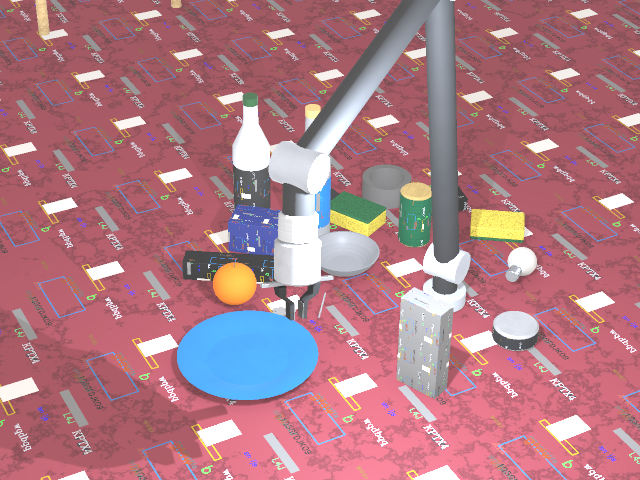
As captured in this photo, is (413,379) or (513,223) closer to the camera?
(413,379)

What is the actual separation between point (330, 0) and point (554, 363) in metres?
1.635

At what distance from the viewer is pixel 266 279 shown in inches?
104.13

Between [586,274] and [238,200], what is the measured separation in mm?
721

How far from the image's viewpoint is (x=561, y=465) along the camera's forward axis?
2.240 m

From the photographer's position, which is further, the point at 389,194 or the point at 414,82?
the point at 414,82

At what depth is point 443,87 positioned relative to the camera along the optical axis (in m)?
2.248

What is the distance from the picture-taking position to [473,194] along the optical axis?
115.58 inches

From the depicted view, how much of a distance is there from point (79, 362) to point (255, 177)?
0.543 m

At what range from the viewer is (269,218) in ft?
8.916

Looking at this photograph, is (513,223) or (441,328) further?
(513,223)

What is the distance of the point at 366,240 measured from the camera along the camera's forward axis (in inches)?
107.35

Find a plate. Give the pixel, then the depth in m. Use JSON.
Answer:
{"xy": [247, 355], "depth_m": 2.462}

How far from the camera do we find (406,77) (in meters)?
3.388

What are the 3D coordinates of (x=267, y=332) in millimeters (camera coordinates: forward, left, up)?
(2515, 98, -173)

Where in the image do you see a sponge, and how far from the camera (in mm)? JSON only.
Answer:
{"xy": [497, 225], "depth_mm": 2780}

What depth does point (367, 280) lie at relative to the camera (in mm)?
2667

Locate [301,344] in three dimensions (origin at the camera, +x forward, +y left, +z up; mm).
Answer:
(2478, 34, -192)

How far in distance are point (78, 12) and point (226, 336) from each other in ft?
4.935
